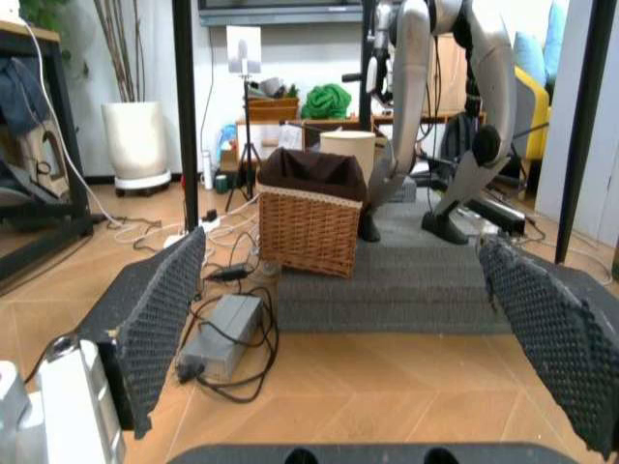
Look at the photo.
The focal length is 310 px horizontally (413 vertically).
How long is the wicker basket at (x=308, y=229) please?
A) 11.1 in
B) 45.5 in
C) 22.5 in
A
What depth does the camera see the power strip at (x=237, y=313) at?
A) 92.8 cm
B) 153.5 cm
A
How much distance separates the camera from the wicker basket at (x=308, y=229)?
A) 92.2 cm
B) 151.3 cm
A
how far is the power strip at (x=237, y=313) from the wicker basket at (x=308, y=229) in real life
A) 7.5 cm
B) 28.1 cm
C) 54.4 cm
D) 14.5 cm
B
